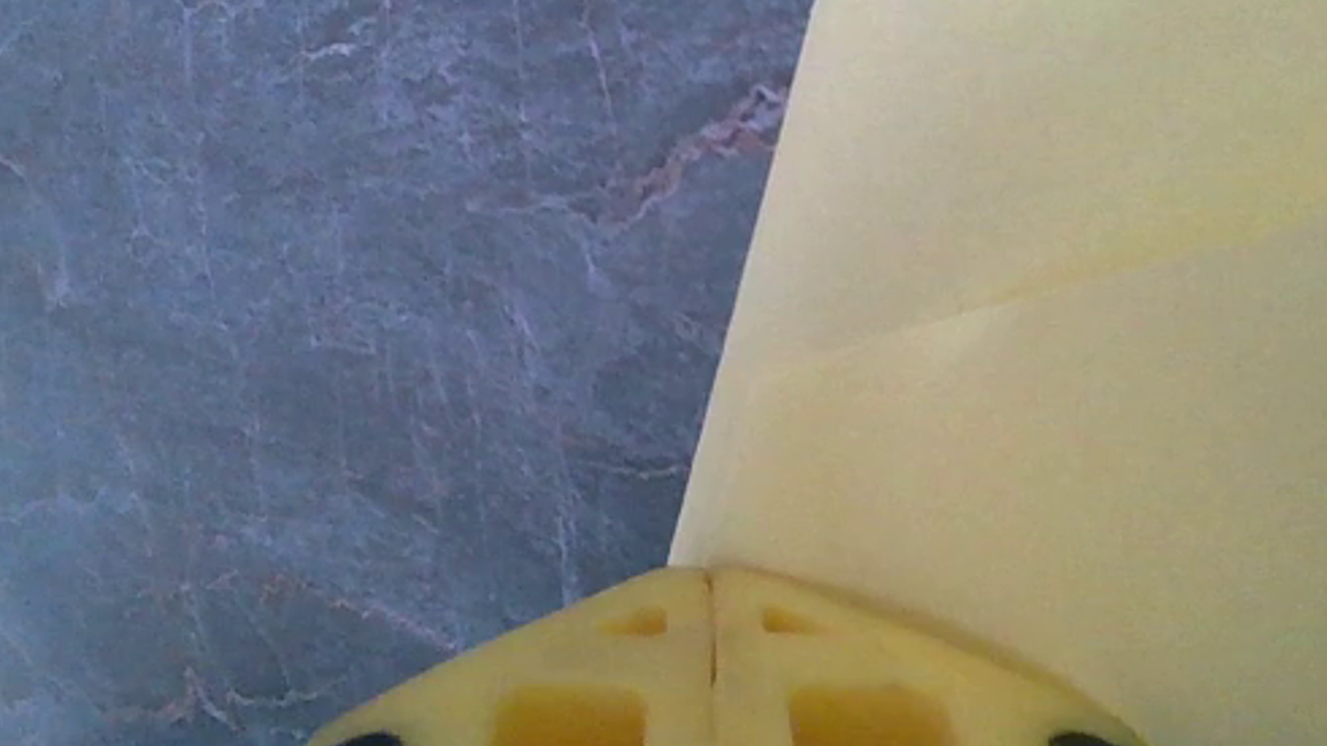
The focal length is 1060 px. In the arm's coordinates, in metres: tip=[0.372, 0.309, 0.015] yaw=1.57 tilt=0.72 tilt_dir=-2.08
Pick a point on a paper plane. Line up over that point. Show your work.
Paper plane: pixel (1201, 258)
Where the gripper would land: (728, 618)
Offset right in the picture ≈ 0.038 m
Offset up in the picture ≈ 0.036 m
Picture right, in the arm's axes = (cos(yaw), sin(yaw)) = (cos(1.57), sin(1.57)) = (0.001, 1.000)
Picture up, in the arm's axes = (-sin(yaw), cos(yaw)) = (-1.000, 0.001)
Move = offset right · picture right + offset up · picture up = 0.038 · (0.001, 1.000) + 0.036 · (-1.000, 0.001) = (-0.036, 0.038) m
Goal = tip + move = (0.372, 0.309) + (-0.036, 0.038) = (0.336, 0.347) m
Length of the move = √((-0.036)² + 0.038²) = 0.052 m
Lined up before the move (within 0.02 m)? 0.052 ≥ 0.02, so no
